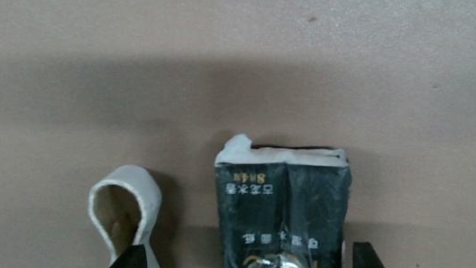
Input: How long is a straight line from the fingertips to the black printed packet at pixel (282, 198)?
Output: roughly 0.049 metres
